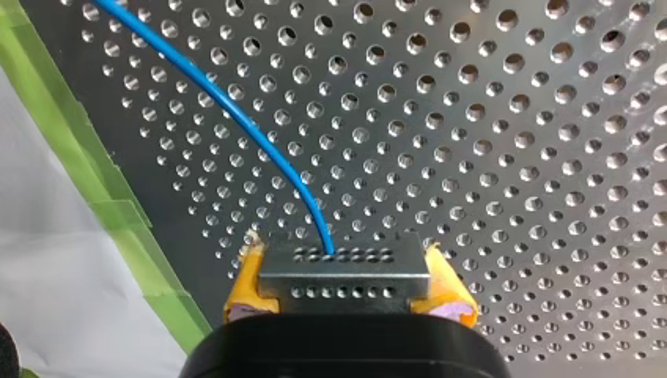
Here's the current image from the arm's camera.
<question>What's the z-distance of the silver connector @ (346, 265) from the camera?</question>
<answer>4.5 inches</answer>
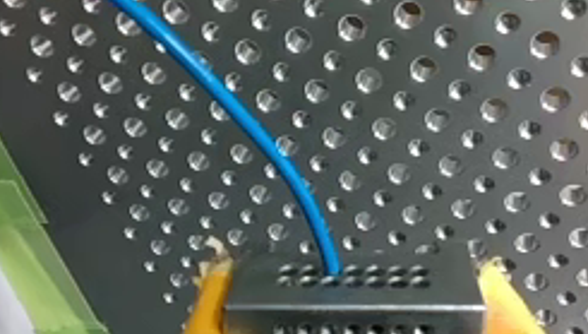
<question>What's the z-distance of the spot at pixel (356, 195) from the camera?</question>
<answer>11.2 inches</answer>
